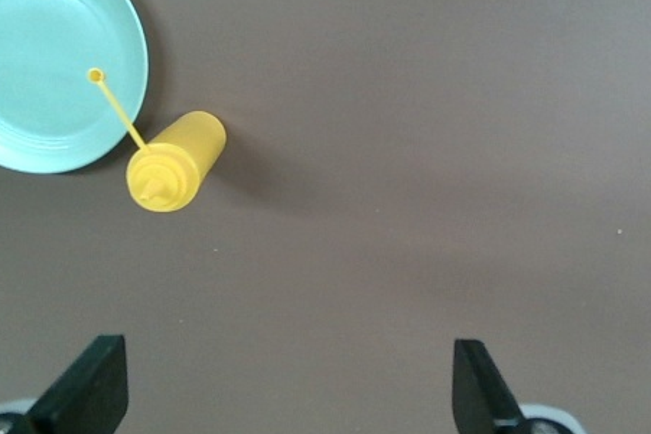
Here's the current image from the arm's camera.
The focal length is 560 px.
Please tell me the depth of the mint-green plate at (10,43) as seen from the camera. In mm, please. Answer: 482
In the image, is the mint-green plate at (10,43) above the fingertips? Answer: yes
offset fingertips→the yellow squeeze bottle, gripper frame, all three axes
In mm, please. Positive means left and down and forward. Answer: (87, -26, 199)
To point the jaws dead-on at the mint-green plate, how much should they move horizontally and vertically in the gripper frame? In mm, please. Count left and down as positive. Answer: (265, -113)
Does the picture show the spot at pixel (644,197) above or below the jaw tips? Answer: above
